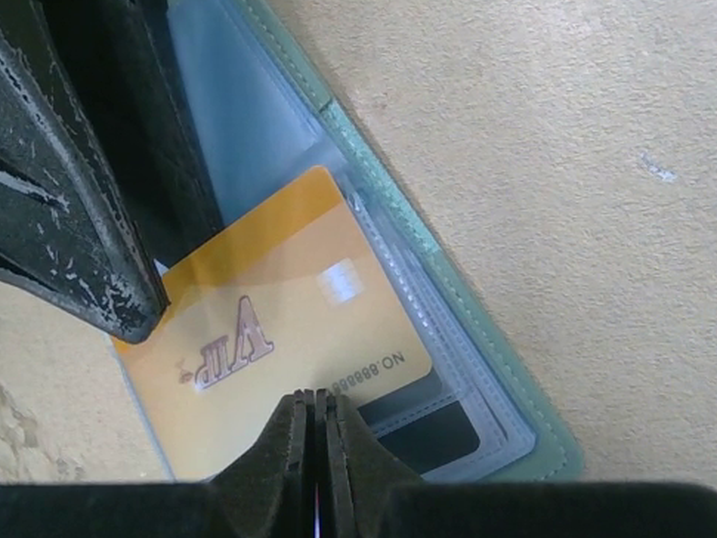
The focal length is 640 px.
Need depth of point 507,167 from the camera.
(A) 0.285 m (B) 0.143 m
(B)
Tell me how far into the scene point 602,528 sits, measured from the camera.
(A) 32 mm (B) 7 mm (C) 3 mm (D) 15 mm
(A)
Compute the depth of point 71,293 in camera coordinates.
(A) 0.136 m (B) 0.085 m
(A)
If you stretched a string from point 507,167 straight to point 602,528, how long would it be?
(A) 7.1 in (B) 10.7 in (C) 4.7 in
(C)
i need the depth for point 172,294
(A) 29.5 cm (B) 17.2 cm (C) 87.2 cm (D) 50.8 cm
(B)
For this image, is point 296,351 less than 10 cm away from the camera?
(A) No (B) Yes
(A)
